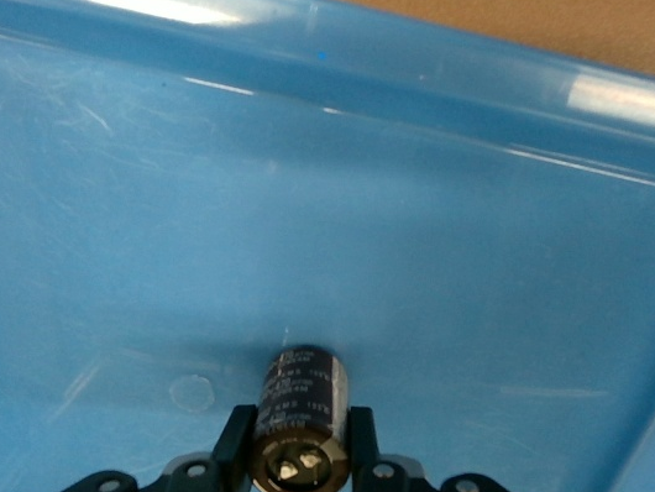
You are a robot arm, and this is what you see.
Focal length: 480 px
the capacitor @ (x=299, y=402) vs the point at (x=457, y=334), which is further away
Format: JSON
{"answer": "point at (x=457, y=334)"}

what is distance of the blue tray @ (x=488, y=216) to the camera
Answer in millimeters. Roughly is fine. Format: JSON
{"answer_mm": 151}

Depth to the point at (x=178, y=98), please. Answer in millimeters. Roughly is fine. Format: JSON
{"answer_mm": 140}

